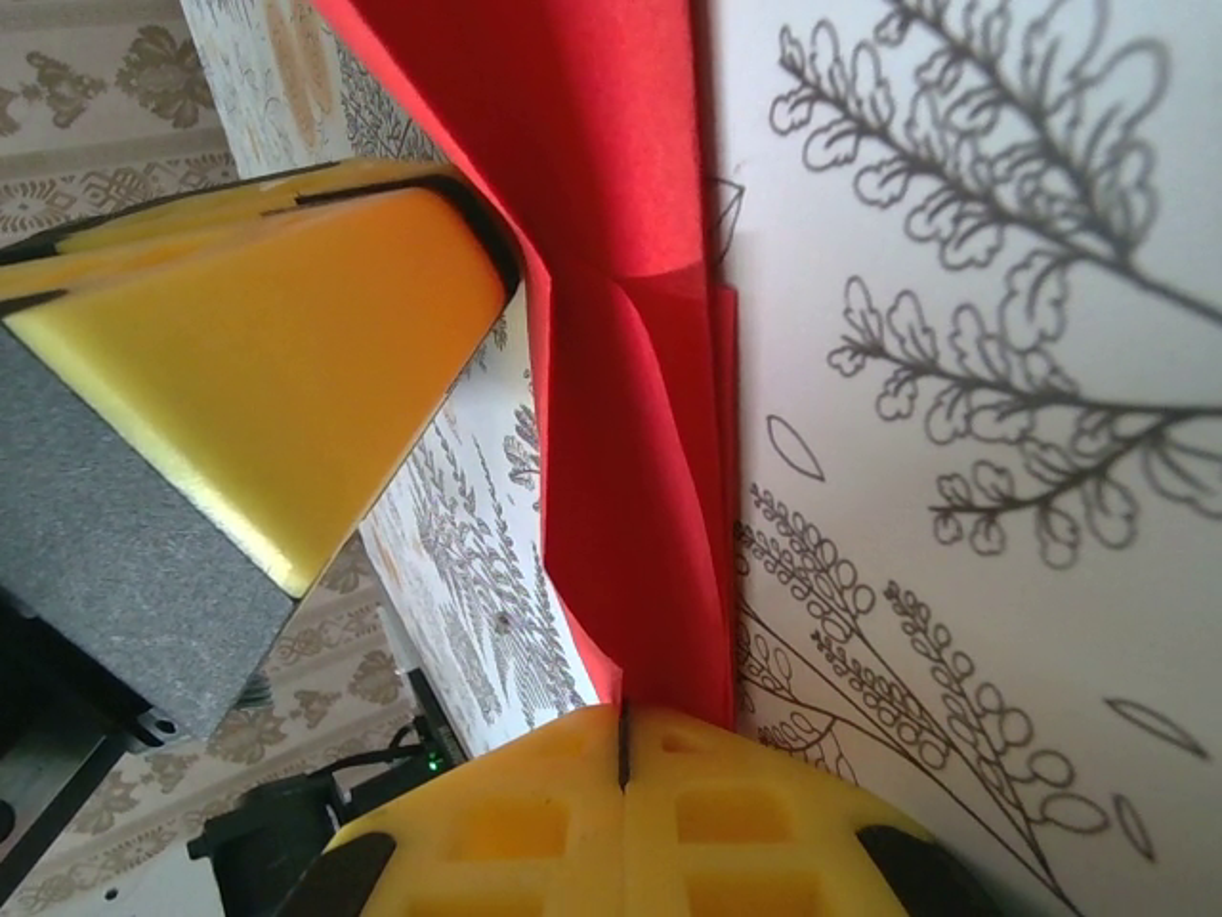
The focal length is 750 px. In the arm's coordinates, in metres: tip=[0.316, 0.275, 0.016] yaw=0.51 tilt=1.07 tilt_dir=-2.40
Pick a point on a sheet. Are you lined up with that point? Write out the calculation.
Sheet: pixel (640, 383)
Going straight down, the gripper lands at: (694, 706)
Offset right in the picture ≈ -0.004 m
Offset up in the picture ≈ 0.049 m
Picture right, in the arm's axes = (cos(yaw), sin(yaw)) = (cos(0.51), sin(0.51)) = (0.873, 0.488)
Picture up, in the arm's axes = (-sin(yaw), cos(yaw)) = (-0.488, 0.873)
Move = offset right · picture right + offset up · picture up = -0.004 · (0.873, 0.488) + 0.049 · (-0.488, 0.873) = (-0.027, 0.041) m
Target = tip + move = (0.316, 0.275) + (-0.027, 0.041) = (0.289, 0.316) m
Length of the move = √((-0.027)² + 0.041²) = 0.049 m
Lined up (within 0.02 m)? 0.049 ≥ 0.02, so no
